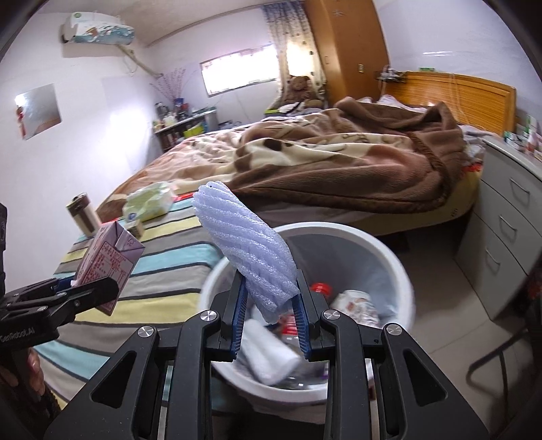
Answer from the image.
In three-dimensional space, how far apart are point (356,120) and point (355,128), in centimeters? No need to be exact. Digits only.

6

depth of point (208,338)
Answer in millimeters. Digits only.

69

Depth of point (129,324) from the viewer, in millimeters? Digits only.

219

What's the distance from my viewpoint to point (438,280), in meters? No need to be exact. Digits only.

0.63

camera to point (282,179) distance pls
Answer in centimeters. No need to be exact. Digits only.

54

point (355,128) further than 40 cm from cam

Yes.

